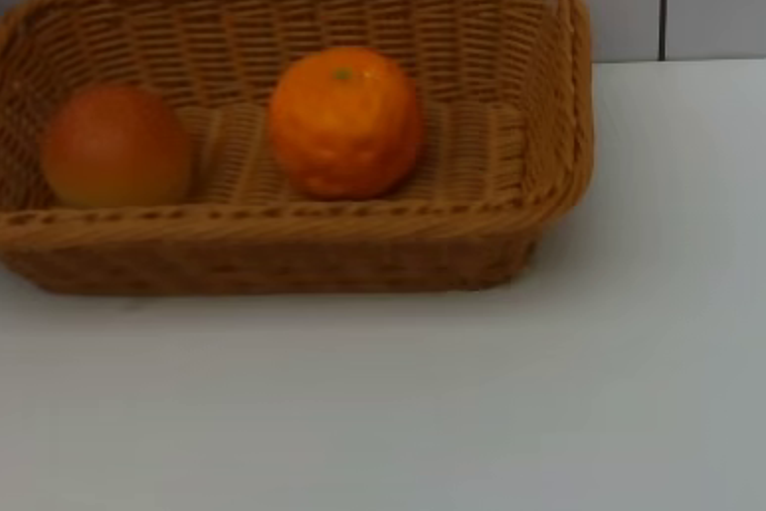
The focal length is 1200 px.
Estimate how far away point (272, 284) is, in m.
0.54
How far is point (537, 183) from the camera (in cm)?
55.8
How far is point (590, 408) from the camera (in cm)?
49.9
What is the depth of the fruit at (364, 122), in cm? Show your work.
Physical size ≈ 7.0 cm
Edge pixels: (270, 122), (422, 122)
Size in the image = 422 − 270 = 152 px
Depth = focal length × physical size ÷ size in the image = 1200 × 7.0 ÷ 152 = 55.3 cm
